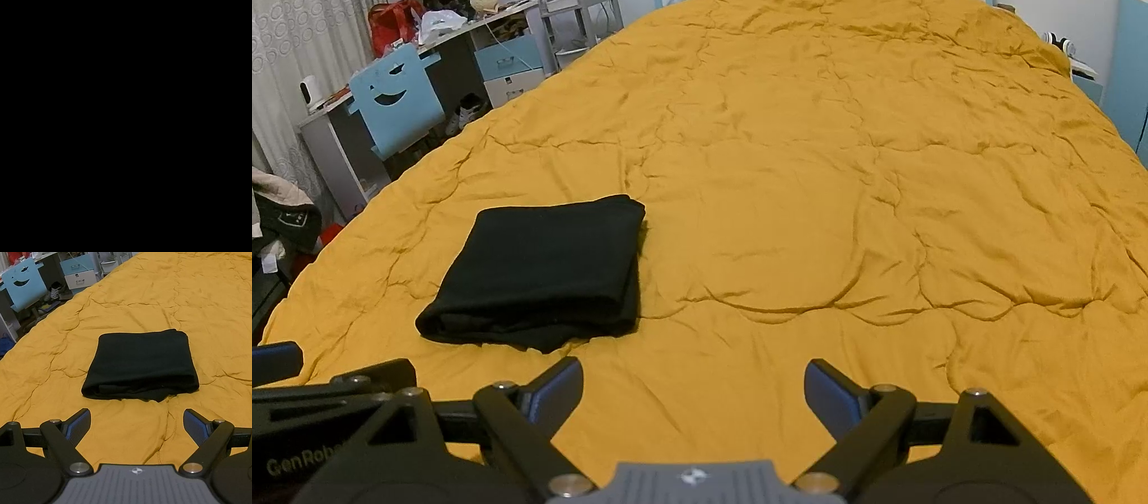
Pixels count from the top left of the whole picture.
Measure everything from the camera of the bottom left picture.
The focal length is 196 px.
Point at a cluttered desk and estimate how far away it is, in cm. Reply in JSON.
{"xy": [51, 254], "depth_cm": 170.8}
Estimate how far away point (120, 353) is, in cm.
46.8
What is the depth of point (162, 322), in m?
0.587
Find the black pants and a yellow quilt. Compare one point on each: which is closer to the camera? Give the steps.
Black pants: pixel (141, 364), depth ~ 42.3 cm
Yellow quilt: pixel (225, 302), depth ~ 63.4 cm
Comparison: 42.3 < 63.4
Closer to the camera: black pants
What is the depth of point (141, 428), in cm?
32.4
